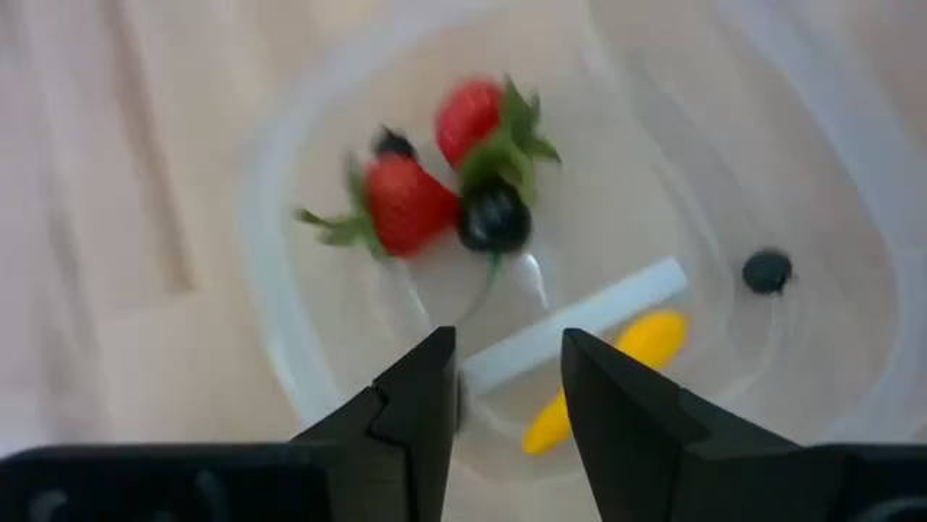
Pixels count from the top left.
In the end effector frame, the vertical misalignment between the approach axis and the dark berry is 2 cm up.
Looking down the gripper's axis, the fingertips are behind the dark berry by 5 cm.
